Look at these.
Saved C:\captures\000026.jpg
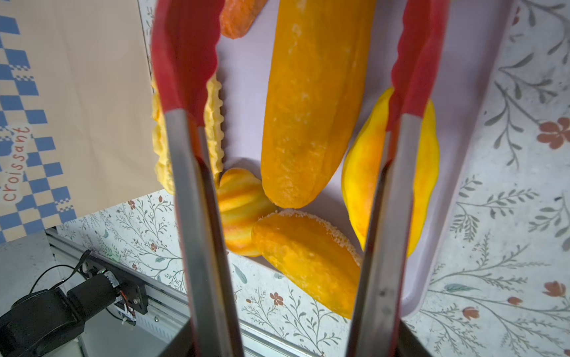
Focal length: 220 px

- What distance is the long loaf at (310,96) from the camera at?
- ~14.1 centimeters
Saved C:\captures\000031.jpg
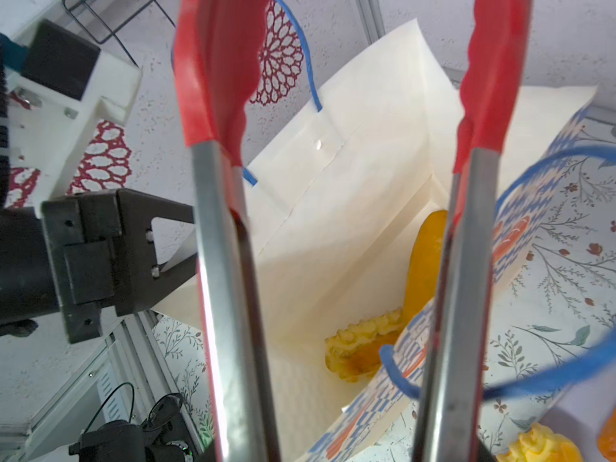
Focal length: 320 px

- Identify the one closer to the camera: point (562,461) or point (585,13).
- Point (562,461)
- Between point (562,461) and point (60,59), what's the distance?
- ~45.1 centimeters
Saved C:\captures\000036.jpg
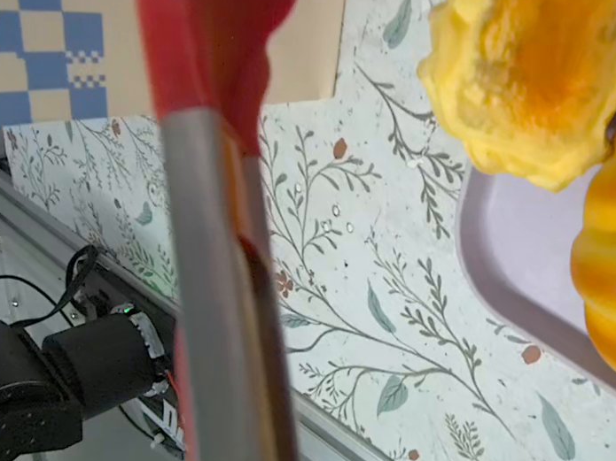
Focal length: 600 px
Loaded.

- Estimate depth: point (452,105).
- ~18.0 centimeters
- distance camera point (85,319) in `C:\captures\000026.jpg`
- ~42.4 centimeters
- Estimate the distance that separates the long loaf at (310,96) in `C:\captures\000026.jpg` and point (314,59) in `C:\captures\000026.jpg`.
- ~2.1 centimeters
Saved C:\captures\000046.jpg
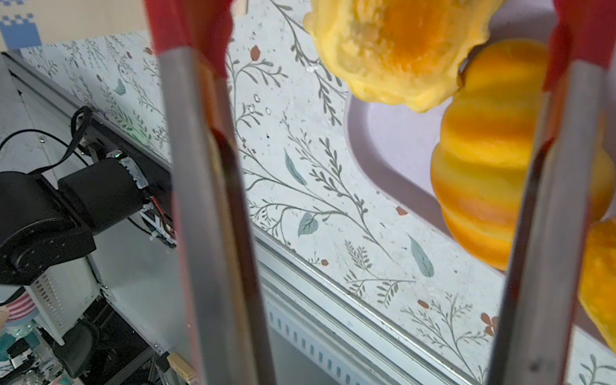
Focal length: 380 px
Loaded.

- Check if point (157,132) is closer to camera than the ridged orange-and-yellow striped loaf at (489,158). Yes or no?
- No
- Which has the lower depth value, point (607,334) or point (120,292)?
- Point (607,334)
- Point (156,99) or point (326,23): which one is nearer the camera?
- Point (326,23)
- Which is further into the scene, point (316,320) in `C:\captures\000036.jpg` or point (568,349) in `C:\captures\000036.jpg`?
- Point (316,320) in `C:\captures\000036.jpg`
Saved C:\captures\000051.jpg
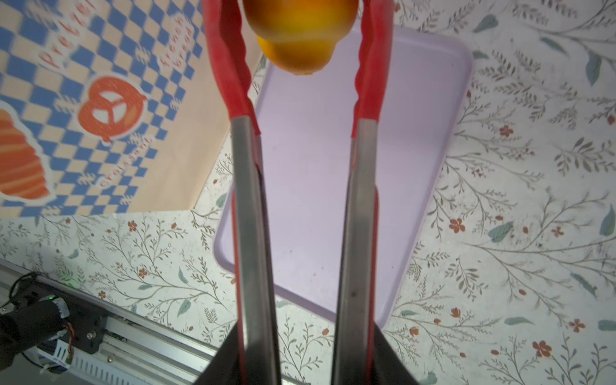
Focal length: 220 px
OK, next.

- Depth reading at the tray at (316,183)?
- ~31.0 centimeters
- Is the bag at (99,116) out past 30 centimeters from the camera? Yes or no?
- No
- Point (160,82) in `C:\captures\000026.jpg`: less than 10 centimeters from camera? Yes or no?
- Yes
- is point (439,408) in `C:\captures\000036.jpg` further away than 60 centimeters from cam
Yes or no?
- No
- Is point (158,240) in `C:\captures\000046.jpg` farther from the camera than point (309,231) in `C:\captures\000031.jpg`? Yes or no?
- Yes
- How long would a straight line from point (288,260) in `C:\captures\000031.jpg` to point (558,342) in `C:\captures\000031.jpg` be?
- ~31.6 centimeters
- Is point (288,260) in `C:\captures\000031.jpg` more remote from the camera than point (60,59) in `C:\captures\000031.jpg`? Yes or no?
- Yes
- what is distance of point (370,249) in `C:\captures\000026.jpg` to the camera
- ~6.2 centimeters
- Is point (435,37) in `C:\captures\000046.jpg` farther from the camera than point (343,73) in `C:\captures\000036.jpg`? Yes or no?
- No
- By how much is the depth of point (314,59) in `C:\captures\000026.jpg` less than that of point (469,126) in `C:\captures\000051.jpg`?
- 14.6 centimeters
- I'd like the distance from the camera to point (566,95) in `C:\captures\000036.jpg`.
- ~16.5 centimeters
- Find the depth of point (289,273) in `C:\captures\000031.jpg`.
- ~29.8 centimeters
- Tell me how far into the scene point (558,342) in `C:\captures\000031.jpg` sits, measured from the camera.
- ~32.6 centimeters
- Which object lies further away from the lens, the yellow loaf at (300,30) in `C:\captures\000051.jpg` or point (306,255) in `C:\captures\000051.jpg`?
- Point (306,255) in `C:\captures\000051.jpg`
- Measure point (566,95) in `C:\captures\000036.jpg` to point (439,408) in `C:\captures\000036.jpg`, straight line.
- ~17.3 centimeters
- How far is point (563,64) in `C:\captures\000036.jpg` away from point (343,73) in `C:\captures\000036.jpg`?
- ~13.9 centimeters
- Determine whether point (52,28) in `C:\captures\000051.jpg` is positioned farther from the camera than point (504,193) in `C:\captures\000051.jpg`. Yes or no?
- No
